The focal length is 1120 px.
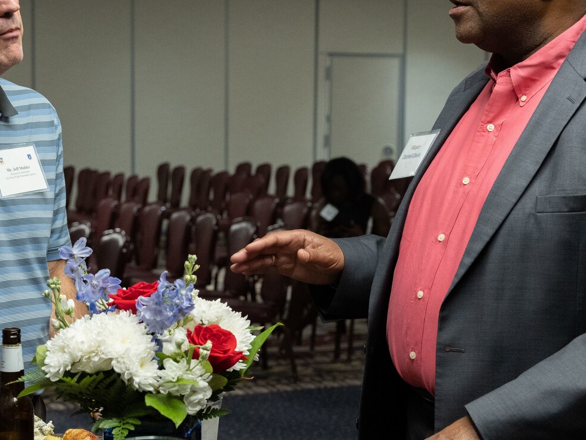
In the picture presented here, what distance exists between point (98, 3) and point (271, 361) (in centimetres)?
1010

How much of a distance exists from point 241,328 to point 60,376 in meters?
0.29

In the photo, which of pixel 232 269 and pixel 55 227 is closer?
pixel 232 269

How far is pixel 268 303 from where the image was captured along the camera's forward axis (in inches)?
279

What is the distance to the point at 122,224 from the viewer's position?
879 cm

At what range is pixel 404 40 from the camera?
18.7 meters

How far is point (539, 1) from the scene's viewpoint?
1926 millimetres

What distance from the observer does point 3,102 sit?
2301 mm

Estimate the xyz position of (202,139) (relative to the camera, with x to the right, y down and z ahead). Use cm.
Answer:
(-141, -126, 1742)

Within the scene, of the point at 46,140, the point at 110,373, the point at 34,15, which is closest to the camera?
the point at 110,373

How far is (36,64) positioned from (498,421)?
50.2 ft

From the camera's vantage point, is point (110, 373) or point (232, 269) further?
point (232, 269)

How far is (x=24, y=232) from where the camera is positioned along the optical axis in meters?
2.22

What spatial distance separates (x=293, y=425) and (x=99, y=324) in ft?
15.1

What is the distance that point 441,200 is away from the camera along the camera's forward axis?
2.05 m

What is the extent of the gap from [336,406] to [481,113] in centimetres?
464

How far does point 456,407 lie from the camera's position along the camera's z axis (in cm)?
187

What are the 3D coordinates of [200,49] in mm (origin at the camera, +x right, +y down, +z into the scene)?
(-1445, -2640, 17362)

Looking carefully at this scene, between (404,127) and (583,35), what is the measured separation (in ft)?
55.2

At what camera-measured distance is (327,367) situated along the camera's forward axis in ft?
25.5

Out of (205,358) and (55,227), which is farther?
(55,227)

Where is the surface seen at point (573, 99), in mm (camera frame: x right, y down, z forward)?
(459, -199, 1874)

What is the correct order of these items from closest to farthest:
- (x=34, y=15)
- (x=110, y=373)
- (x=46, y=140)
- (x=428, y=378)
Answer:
(x=110, y=373) < (x=428, y=378) < (x=46, y=140) < (x=34, y=15)
